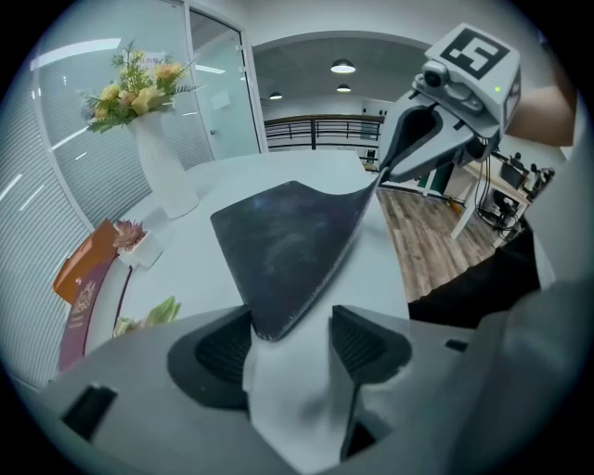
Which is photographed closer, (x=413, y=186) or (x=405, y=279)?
(x=405, y=279)

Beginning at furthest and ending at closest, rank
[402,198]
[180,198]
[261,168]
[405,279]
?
[402,198]
[405,279]
[261,168]
[180,198]

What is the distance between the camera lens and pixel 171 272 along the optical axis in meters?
0.161

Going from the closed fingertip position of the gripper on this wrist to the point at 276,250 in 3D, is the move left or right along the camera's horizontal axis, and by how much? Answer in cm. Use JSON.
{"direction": "left", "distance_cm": 3.2}

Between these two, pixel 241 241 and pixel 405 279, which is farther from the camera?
pixel 405 279

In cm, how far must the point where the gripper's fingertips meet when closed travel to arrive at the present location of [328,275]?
3.8

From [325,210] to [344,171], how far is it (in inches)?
8.57

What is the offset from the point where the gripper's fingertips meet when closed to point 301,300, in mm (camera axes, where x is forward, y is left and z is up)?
(14, 2, -5)

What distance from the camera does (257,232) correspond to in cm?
19.9

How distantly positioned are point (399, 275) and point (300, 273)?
109 millimetres

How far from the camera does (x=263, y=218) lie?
0.222m

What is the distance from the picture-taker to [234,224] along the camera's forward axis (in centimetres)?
22.0

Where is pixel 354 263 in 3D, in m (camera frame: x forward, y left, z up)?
(0.148, -0.066, -0.029)

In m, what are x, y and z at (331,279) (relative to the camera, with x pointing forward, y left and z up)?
(0.137, -0.037, -0.043)

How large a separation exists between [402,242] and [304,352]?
1401 mm

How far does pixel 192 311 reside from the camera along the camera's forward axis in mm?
121

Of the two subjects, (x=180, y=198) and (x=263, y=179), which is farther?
(x=263, y=179)

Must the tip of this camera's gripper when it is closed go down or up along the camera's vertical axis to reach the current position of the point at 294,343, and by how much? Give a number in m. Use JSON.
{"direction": "down", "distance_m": 0.033}

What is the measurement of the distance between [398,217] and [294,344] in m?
1.734

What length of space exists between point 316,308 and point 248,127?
2336 millimetres

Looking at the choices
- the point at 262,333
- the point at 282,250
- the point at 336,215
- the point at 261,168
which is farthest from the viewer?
the point at 261,168

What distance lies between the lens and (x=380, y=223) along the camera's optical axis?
0.192 metres

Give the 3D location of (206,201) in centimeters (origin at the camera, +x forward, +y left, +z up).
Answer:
(30.8, 22.0, 8.9)

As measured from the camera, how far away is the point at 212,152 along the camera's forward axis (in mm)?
1068

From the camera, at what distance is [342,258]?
0.154 metres

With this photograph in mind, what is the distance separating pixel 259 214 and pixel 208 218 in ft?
0.368

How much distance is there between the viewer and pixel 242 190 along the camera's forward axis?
324 millimetres
